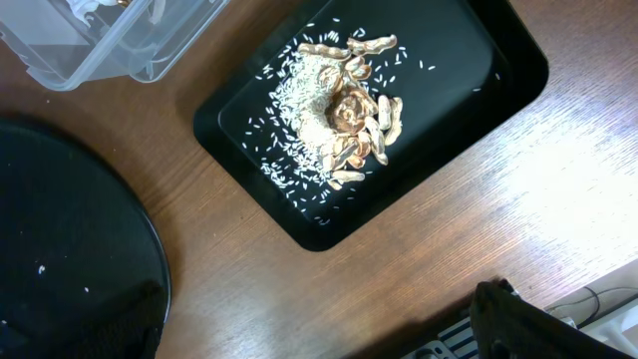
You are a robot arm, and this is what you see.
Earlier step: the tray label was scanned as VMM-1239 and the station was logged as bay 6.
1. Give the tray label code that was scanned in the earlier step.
The scanned tray label code was VMM-1239.
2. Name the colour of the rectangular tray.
Black.
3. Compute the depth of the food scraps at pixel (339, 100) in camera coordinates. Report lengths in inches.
11.4 in, roughly.
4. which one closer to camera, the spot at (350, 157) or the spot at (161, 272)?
Pretty sure it's the spot at (350, 157).
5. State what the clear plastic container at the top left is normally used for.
It is normally used for storing or holding items.
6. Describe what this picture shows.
A black rectangular tray holding white rice-like grains and what look like peanut shells sits on a brown wooden surface, with a clear plastic container and a dark round item nearby.
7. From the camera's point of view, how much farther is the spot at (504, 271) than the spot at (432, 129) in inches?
The gap is 1.9 in.
